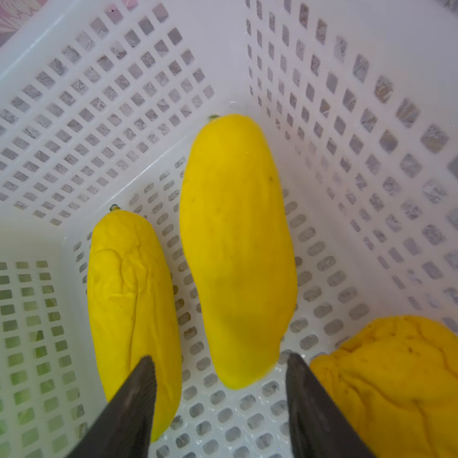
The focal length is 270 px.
Input: If the long yellow fruit at (133, 326) stays put, which way does the white basket at (440, 161) go to reach it, right or left?
Output: left
Input: In camera terms, the target is the wrinkled yellow fruit at (236, 243): what left/right, up/down and forward/back move should the long yellow fruit at (133, 326) make to get there?
Output: right 5.3 centimeters / up 4.5 centimeters / back 2.8 centimeters
Input: The wrinkled yellow fruit at (236, 243) stays where it is. Does the white basket at (440, 161) need to move up or down in the image to get there?
Output: down
